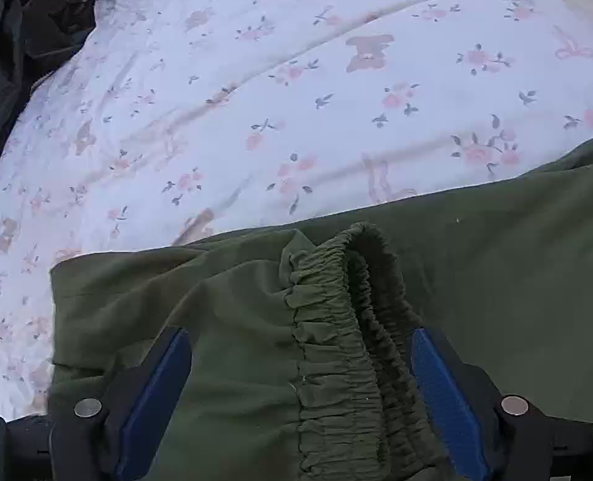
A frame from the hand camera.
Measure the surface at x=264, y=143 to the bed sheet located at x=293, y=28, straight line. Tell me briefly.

Straight line: 18 cm.

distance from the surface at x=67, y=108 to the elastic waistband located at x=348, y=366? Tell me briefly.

Roughly 69 cm in a straight line.

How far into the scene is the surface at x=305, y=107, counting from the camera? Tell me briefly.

About 35 cm from the camera.

